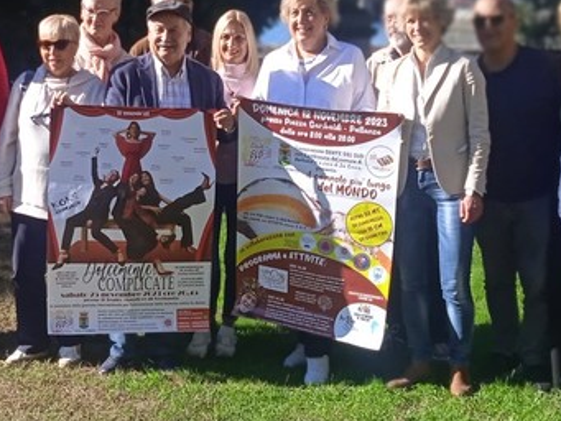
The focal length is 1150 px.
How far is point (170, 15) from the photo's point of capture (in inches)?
230

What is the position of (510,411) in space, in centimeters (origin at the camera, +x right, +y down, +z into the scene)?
(114, 100, 580)

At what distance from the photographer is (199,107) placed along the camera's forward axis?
240 inches

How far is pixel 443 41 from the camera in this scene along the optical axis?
5.81 metres

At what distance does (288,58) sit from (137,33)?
6.93 m

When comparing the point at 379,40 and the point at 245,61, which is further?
the point at 379,40

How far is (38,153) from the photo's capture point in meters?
6.02

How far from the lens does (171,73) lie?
6065 millimetres

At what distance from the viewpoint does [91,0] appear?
5.99 m

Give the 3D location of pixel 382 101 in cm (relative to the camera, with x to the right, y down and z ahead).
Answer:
(53, -57, 597)

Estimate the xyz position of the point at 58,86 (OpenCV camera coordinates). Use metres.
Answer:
(-1.18, -0.66, 6.01)

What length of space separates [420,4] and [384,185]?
926 mm

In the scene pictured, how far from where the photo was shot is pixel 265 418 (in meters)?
5.66

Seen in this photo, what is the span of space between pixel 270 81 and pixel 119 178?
961mm

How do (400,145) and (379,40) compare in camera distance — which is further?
(379,40)

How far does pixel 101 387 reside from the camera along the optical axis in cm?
599

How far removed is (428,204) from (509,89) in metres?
0.71

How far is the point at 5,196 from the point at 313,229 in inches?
65.8

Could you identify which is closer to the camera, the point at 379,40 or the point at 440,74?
the point at 440,74

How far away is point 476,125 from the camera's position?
568 centimetres

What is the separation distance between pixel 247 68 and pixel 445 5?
124cm
